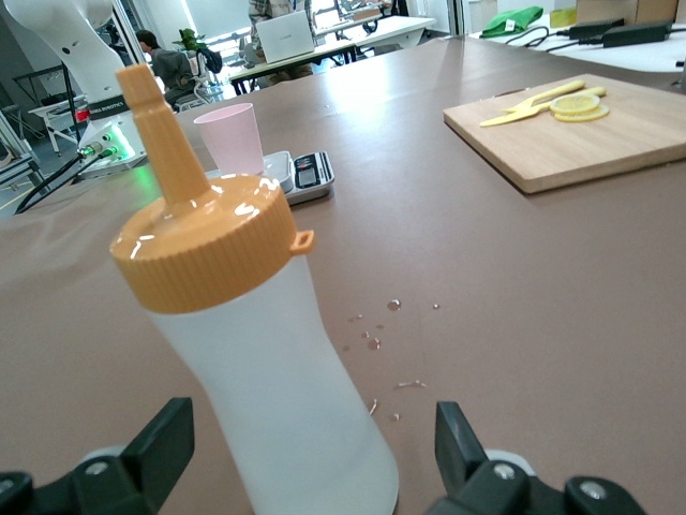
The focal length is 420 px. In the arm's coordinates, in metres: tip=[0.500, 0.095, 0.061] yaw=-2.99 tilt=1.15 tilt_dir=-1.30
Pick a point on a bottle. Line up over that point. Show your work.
Bottle: pixel (257, 355)
Spot straight below the gripper: (318, 410)
Error right in the picture ≈ -0.003 m
Error up in the picture ≈ -0.019 m, ignoring height (the point only appears above the landing spot because of the viewpoint)
Picture right, in the arm's axes = (cos(yaw), sin(yaw)) = (cos(-2.99), sin(-2.99)) = (-0.989, -0.151)
Picture up, in the arm's axes = (-sin(yaw), cos(yaw)) = (0.151, -0.989)
Move = error right * picture right + error up * picture up = -0.003 * (-0.989, -0.151) + (-0.019) * (0.151, -0.989) = (0.000, 0.019) m
New position = tip + move = (0.500, 0.095) + (0.000, 0.019) = (0.500, 0.114) m
Distance to move = sqrt(0.000^2 + 0.019^2) = 0.019 m
Lined up to begin with (within 0.02 m)? 0.019 < 0.02, so yes
